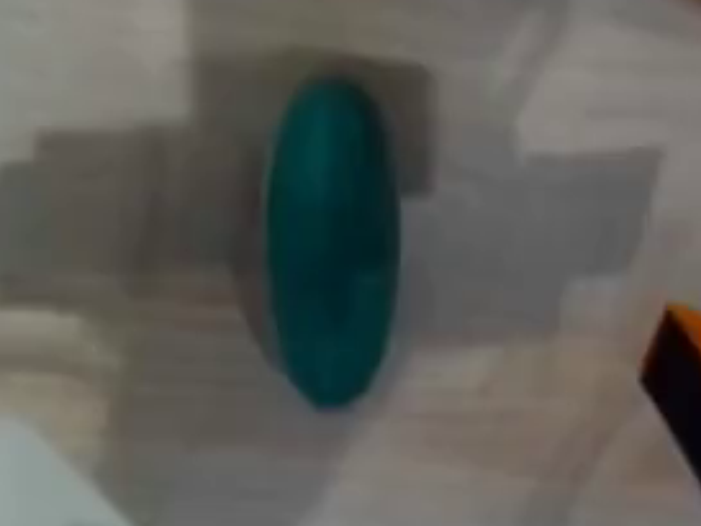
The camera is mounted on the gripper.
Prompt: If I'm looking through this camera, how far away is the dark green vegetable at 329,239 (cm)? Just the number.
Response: 23.3

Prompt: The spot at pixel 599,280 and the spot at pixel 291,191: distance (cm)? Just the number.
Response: 10.9

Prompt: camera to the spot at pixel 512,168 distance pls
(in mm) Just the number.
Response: 274

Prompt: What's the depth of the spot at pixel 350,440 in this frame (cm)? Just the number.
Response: 28.6

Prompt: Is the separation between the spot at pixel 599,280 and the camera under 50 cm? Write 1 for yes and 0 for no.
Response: 1

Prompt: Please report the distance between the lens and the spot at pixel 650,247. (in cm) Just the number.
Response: 29.4

